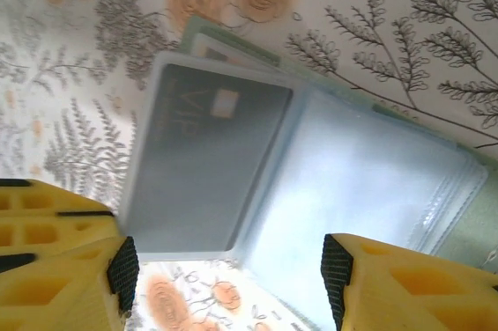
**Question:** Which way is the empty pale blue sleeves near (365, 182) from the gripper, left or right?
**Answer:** Right

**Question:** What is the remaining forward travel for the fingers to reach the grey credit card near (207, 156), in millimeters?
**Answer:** 49 mm

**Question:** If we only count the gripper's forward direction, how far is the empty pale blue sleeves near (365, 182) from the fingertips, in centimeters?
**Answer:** 4.2 cm

